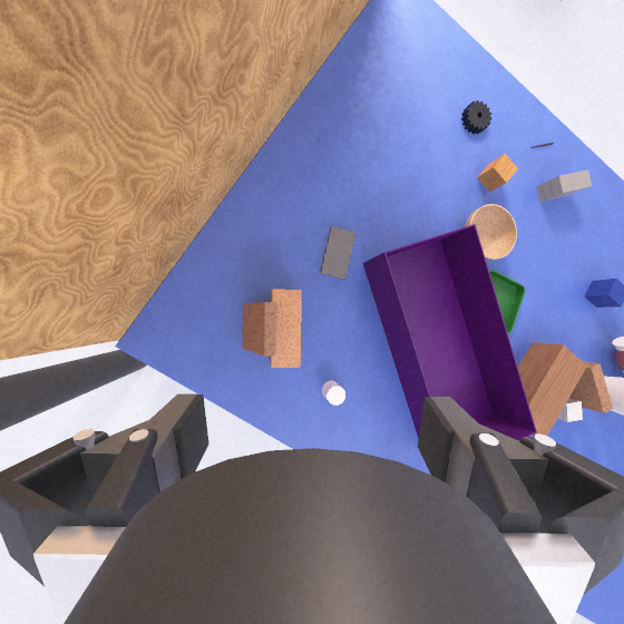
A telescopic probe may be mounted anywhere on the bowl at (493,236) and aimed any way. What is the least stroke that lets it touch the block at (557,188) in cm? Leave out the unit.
11.2
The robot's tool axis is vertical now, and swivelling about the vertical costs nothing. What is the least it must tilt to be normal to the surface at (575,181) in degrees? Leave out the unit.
0
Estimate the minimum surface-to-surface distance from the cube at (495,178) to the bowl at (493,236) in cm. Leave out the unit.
4.4
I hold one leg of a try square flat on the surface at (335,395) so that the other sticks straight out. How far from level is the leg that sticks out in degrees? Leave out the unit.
89
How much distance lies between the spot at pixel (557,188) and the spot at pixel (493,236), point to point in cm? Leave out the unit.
14.2
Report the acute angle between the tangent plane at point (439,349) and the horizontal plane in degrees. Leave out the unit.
0
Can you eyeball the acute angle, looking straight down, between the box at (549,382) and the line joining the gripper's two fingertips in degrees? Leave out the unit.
53
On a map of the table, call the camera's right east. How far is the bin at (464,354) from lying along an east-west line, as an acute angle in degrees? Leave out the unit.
72
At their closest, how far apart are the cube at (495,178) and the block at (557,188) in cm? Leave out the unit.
8.1
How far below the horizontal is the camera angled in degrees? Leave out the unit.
79
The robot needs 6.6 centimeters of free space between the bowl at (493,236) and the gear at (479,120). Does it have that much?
yep
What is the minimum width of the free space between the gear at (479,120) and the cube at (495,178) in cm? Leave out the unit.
5.9
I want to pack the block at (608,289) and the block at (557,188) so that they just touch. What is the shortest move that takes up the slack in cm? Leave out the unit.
17.8
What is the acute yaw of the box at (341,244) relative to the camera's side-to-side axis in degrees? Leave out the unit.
77
